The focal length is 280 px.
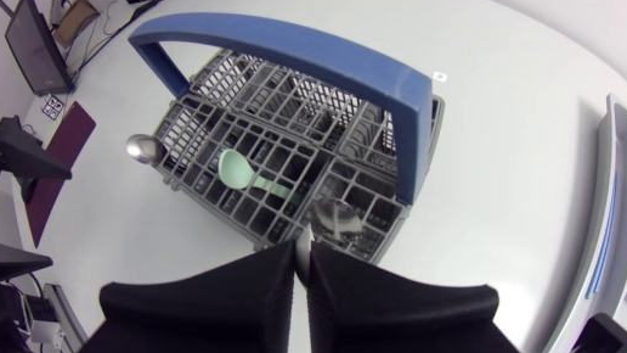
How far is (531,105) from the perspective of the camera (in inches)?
10.96

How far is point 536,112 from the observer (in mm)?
273

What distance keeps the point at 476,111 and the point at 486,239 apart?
0.512ft

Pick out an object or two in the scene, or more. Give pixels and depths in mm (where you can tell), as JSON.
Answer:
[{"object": "metal utensil", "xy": [339, 217]}, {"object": "metal spoon", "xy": [143, 149], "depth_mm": 197}, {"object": "green spoon", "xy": [243, 177], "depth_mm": 181}]

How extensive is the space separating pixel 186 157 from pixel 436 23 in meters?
0.41

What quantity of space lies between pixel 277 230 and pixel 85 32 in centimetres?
140.5

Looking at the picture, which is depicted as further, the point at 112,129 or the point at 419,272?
the point at 112,129

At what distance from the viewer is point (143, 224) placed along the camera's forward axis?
13.14 inches

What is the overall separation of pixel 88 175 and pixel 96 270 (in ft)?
0.65

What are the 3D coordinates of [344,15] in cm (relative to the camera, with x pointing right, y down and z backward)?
(5.4, -26.8, -40.4)

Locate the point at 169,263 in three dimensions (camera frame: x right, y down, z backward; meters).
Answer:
(-0.181, 0.111, -0.304)

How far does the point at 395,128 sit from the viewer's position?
0.10 m

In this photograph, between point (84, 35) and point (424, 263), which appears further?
point (84, 35)

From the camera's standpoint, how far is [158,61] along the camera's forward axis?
0.19 meters

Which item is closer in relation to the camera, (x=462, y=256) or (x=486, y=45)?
(x=462, y=256)

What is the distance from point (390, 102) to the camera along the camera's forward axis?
86 millimetres

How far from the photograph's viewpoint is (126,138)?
0.41 meters

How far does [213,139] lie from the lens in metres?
0.21
